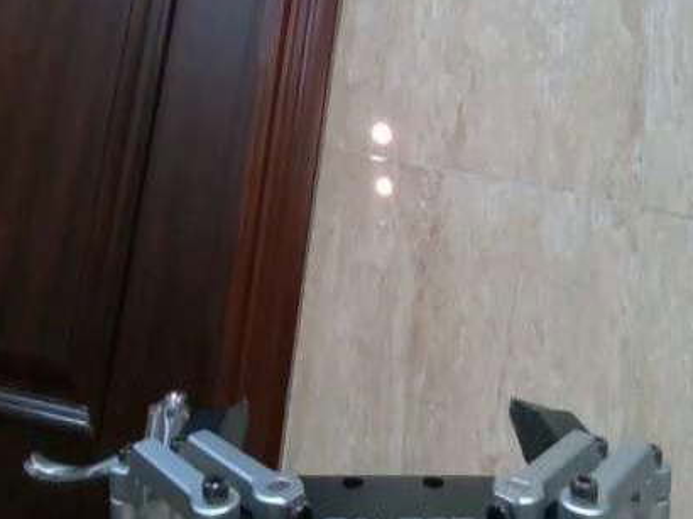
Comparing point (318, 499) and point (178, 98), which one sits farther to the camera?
point (178, 98)

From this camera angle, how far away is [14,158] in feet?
1.780

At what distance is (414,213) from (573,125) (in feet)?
0.434

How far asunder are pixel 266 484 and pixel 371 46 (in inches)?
13.69

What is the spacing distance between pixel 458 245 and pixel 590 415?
12.9 centimetres

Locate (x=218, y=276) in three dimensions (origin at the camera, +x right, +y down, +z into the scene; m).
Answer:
(-0.118, 0.011, 0.514)

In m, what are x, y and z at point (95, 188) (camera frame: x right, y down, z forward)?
(-0.242, -0.052, 0.533)

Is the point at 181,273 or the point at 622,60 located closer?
the point at 622,60

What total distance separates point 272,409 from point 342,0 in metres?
0.239

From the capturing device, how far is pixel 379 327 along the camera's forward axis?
0.410 m

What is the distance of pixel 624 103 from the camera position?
1.373ft

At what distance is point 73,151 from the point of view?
53.9cm

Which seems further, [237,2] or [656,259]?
[237,2]

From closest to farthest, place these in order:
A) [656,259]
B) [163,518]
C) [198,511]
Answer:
[198,511], [163,518], [656,259]

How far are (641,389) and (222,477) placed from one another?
351mm

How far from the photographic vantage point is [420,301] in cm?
41.0

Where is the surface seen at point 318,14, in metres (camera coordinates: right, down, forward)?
(-0.021, -0.141, 0.419)

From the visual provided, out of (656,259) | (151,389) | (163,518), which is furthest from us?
(151,389)

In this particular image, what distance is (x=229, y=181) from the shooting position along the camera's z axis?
52.5 centimetres

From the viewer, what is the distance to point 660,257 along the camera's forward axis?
0.403m

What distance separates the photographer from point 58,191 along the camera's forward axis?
53.5cm

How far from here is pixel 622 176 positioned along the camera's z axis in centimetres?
41.2

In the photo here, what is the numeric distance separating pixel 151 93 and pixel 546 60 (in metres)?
0.367
